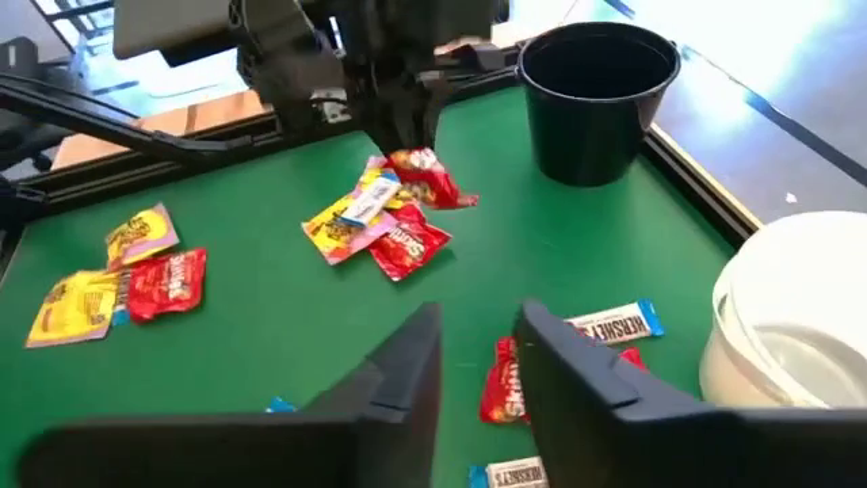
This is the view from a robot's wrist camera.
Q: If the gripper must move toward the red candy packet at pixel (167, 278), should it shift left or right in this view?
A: left
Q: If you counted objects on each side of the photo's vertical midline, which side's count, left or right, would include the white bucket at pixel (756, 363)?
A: right
